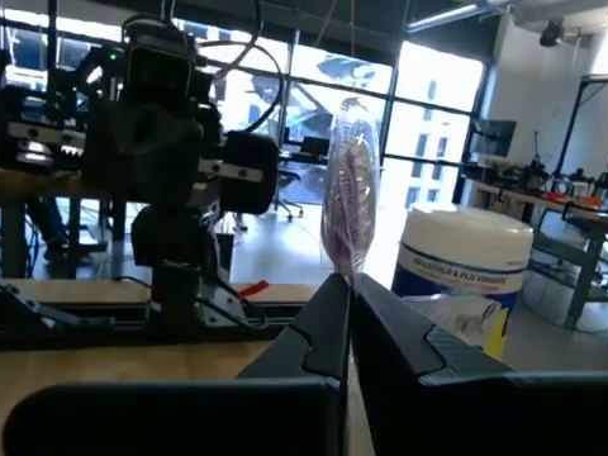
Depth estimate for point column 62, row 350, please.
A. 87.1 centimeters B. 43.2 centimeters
B
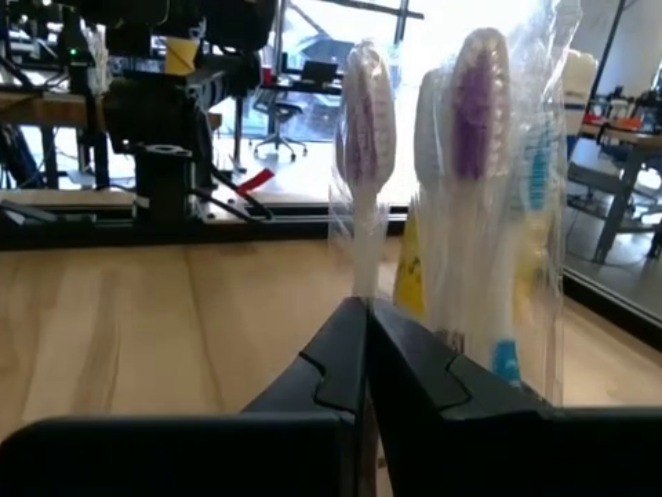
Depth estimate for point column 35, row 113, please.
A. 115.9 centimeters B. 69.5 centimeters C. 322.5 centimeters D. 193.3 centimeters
A
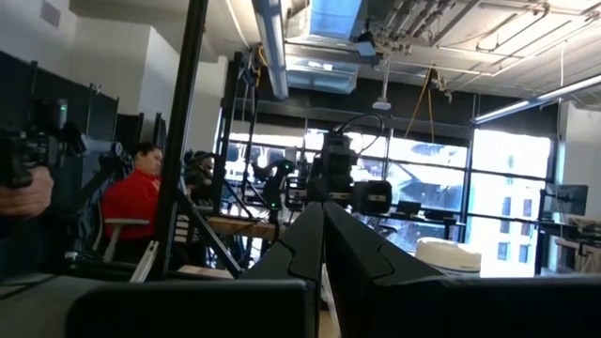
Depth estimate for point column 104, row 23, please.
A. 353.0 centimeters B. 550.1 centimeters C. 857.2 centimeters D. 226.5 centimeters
A
